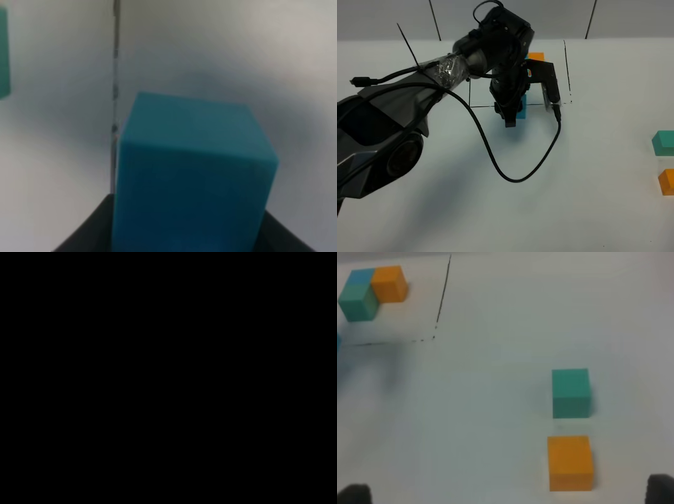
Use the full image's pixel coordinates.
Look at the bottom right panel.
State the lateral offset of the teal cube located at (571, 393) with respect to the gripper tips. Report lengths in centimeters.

Right: 8.7 cm.

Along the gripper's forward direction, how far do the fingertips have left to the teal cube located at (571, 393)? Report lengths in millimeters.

~263 mm.

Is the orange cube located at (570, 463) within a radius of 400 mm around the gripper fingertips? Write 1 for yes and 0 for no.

1

